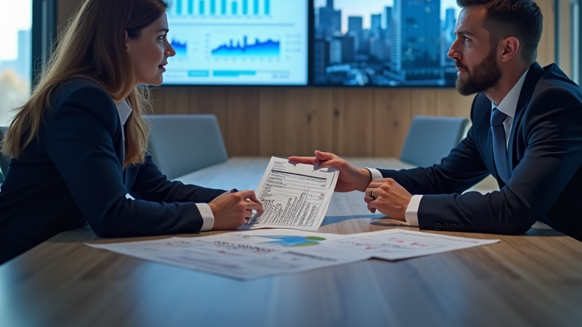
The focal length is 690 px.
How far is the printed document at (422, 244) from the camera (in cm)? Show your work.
Opposite edges: (326, 245), (499, 240)
Actual size ≈ 31.4 cm
Size in the image = √((499 − 326)² + (245 − 240)²) = 173 px
Distance = focal length × actual size ÷ size in the image = 690 × 31.4 ÷ 173 = 125.2 cm
